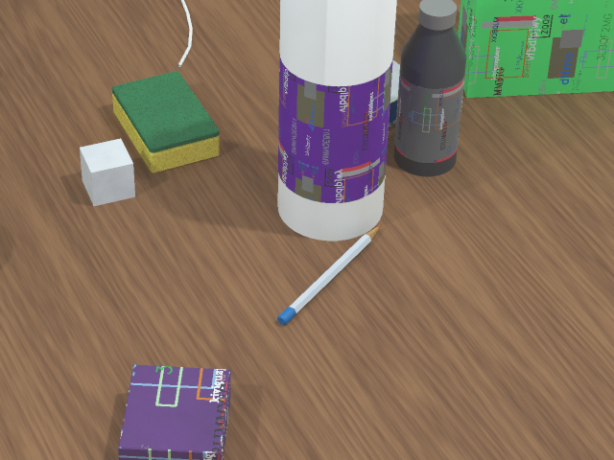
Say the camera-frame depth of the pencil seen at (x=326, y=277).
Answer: I'd estimate 1.30 m.
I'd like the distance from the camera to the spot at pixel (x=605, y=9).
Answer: About 1.45 m from the camera.
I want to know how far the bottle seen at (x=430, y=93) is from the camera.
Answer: 1.35 m, roughly.
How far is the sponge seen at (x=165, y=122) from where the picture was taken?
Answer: Its depth is about 1.41 m.
